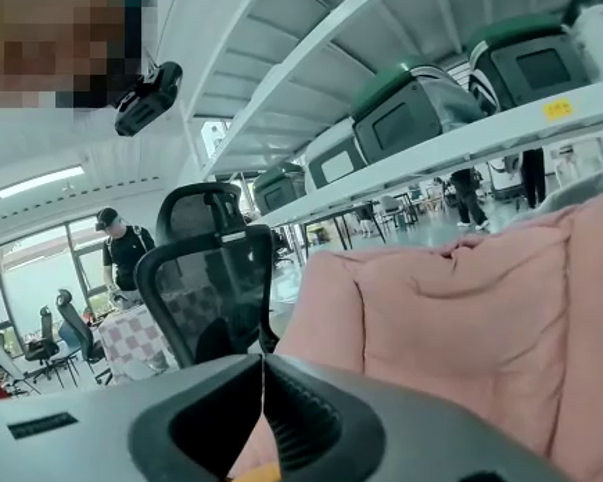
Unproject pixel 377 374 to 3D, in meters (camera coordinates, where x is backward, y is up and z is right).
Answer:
(-0.343, -0.244, 0.149)

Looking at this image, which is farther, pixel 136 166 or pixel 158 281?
pixel 136 166

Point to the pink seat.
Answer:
[487, 322]

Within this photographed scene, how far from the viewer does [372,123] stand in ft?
1.778

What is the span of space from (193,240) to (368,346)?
46.2 centimetres

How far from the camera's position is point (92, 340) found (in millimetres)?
1389

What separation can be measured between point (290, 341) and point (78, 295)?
4.785m

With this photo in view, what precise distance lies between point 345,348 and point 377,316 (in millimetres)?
85

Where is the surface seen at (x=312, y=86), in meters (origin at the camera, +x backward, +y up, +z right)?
(-0.711, 0.587, 0.059)

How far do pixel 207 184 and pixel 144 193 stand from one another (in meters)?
4.272

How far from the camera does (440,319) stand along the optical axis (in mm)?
300

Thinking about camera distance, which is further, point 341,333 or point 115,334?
point 115,334

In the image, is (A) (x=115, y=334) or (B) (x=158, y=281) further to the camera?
(A) (x=115, y=334)

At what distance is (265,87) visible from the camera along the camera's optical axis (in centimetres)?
61.9

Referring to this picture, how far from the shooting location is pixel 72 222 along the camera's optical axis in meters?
2.649

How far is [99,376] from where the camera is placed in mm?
1538

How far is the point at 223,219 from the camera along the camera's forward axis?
1.756 ft

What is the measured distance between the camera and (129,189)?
3.295 m
